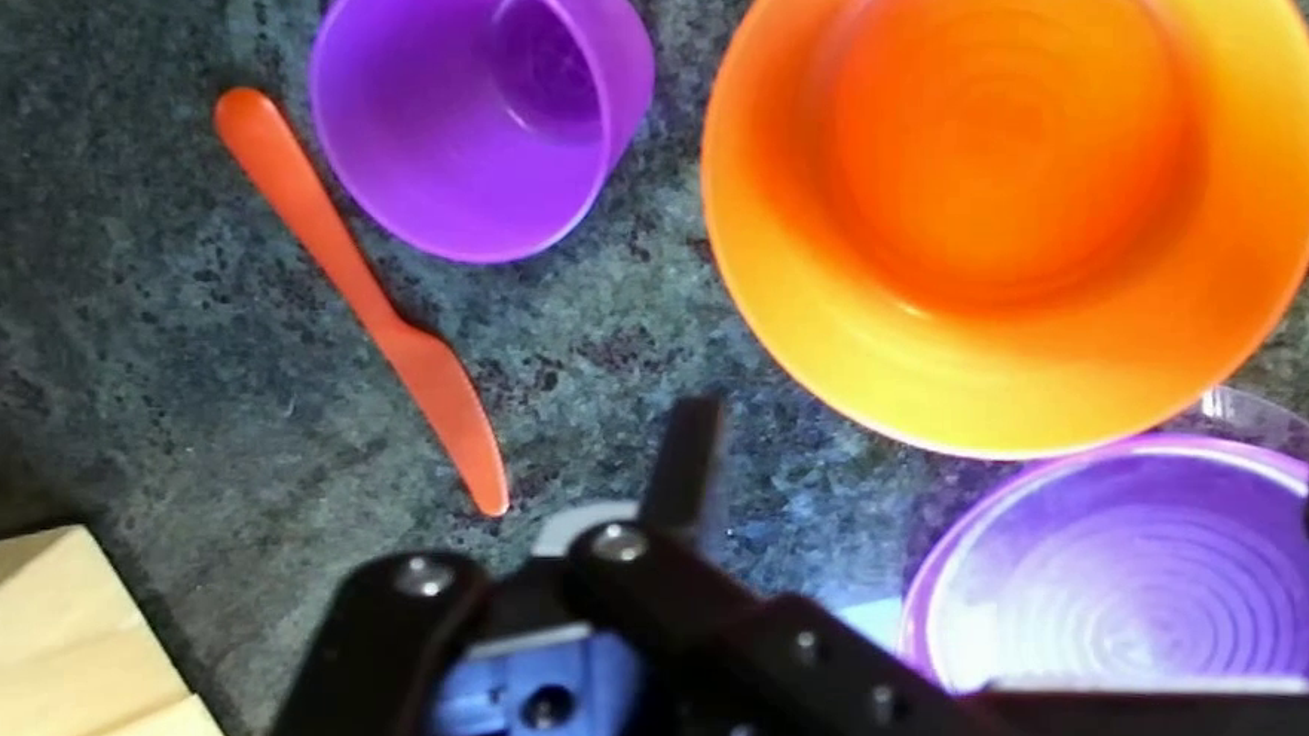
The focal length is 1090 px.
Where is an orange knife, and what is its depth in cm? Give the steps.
Position in the image: (378, 310)
Opposite edges: (229, 91), (508, 493)
Apparent size = sqrt((508 - 229)^2 + (493 - 91)^2) = 489 px
Real size: about 16.8 cm
Distance = focal length * real size / apparent size = 1090 * 16.8 / 489 = 37.4 cm
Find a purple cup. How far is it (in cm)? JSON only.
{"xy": [474, 107], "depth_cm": 33.4}
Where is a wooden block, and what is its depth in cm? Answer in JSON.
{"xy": [30, 712], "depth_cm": 39.6}
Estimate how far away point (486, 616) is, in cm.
10.8
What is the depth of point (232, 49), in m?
0.358
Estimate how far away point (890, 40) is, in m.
0.246
